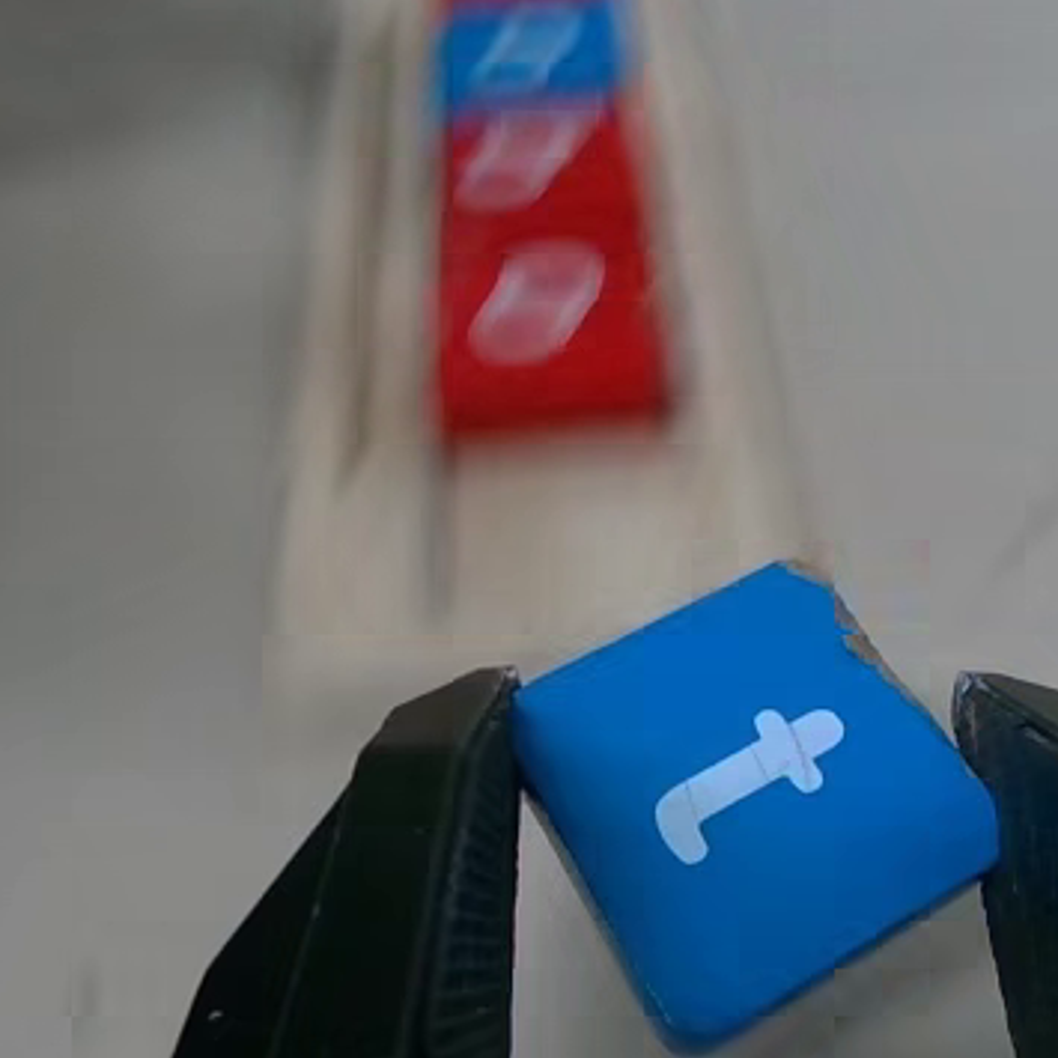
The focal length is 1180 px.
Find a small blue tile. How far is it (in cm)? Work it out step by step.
Location: (758, 809)
Opposite edges: (651, 624), (850, 957)
Apparent span = √((850 − 651)² + (957 − 624)²) = 388 px
Real span ≈ 3.3 cm
Distance from the camera = focal length × real span ÷ apparent span = 1180 × 3.3 ÷ 388 = 10.0 cm
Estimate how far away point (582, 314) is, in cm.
16.0
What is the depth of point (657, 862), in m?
0.092
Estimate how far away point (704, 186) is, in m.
0.187
